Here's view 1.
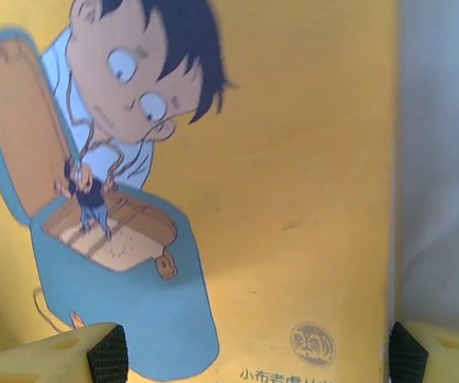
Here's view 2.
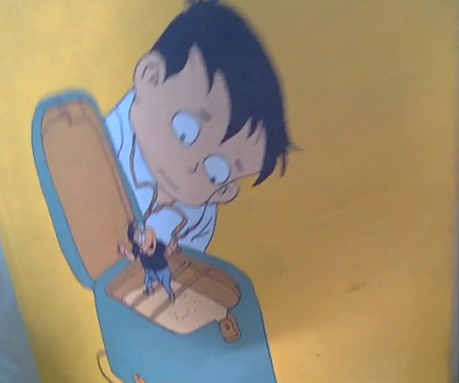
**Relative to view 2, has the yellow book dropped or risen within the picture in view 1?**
risen

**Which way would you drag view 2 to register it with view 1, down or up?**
up

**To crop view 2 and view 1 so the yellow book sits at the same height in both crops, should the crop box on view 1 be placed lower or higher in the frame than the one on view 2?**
higher

